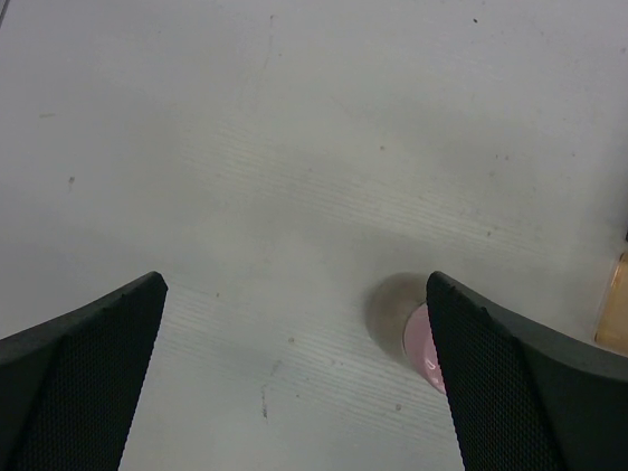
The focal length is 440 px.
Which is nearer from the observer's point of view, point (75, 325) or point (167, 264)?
point (75, 325)

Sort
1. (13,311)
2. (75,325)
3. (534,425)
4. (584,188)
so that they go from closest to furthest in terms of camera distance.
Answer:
(534,425)
(75,325)
(13,311)
(584,188)

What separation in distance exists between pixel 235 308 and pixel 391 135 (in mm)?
168

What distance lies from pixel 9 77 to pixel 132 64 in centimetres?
8.6

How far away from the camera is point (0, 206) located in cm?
30.1

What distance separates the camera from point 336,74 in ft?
1.038

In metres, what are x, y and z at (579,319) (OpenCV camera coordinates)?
(0.201, 0.063, 0.327)

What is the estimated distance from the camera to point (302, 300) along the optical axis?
0.314m

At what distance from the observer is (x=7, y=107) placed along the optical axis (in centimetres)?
30.2

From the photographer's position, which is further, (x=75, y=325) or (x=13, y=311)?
(x=13, y=311)

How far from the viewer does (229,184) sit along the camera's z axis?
0.311 metres

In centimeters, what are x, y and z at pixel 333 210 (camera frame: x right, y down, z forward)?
(1.4, -1.8, 31.5)

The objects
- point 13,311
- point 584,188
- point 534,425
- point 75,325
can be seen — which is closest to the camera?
point 534,425

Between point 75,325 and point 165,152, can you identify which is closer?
point 75,325

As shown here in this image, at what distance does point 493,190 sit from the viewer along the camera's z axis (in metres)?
0.323

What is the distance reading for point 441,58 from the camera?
0.321 meters

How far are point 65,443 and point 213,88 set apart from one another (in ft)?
0.869

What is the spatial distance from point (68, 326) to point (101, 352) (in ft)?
0.041

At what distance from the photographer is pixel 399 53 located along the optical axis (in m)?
0.319

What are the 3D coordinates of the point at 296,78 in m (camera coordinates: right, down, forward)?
(-0.013, -0.114, 0.314)

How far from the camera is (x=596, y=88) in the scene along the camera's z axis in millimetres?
329

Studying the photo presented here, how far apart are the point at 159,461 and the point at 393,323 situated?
7.58 inches

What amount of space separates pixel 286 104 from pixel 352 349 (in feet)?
0.601
